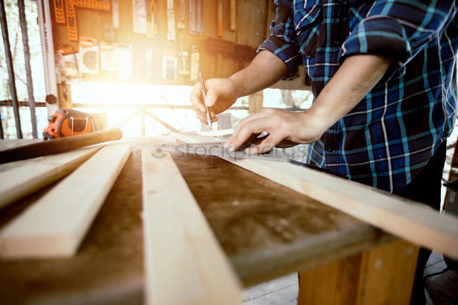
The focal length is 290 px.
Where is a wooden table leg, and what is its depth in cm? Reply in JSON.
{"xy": [362, 278], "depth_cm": 47.2}
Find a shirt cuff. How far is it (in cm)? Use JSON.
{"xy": [378, 44], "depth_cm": 54.1}
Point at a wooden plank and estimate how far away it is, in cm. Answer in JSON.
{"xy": [180, 242], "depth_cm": 31.8}
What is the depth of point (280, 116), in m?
0.61
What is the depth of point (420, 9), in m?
0.55
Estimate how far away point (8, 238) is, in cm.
29.4
